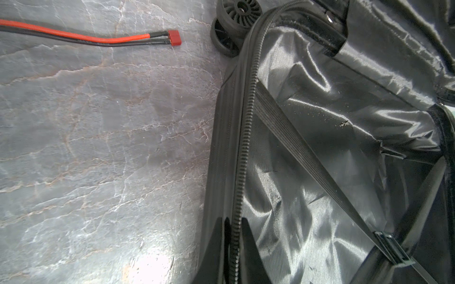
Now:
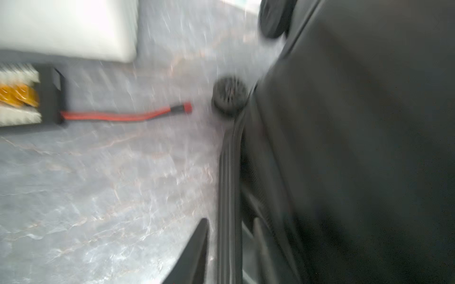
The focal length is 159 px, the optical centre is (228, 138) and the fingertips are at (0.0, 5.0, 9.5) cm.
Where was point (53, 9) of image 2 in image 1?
out of view
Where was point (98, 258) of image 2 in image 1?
[47, 236]
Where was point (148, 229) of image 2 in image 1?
[122, 197]
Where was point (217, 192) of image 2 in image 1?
[212, 151]
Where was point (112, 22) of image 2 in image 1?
out of view
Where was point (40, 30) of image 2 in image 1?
out of view
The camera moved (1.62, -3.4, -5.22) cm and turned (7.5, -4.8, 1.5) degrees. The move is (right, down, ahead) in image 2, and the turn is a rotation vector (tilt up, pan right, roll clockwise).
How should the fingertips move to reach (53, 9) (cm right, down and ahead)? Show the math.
Same point in image 1: out of view, so can't triangulate
Depth ≈ 13.7 cm
Right of the camera ≈ -15.2 cm
Down from the camera ≈ -10.5 cm
From the fingertips = (right, down, depth) - fingertips = (-15.2, -10.5, 13.7) - (0.0, 5.0, 9.5) = (-15.2, -15.5, 4.2) cm
Between the fingers? no
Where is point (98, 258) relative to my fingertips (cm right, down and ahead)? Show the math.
Same point in image 1: (47, 236)
Lens distortion: small
Corrected for the turn = (47, 236) rotated by (-7.5, 4.8, -1.5) degrees = (63, 261)
Parallax in x = 63 - 98 = -35 px
Pixels from centre = 63 - 228 = -165 px
Depth = (focal length · move right - pixels from centre · move ahead) / parallax = (159 · 1.62 - (-165) · (-5.22)) / (-35) = (257.58 - 861.3) / (-35) = -603.72 / (-35) = 17.2 cm
Right of the camera ≈ -14.1 cm
Down from the camera ≈ 12.2 cm
From the fingertips = (right, down, depth) - fingertips = (-14.1, 12.2, 17.2) - (0.0, 5.0, 9.5) = (-14.1, 7.2, 7.7) cm
Between the fingers? no
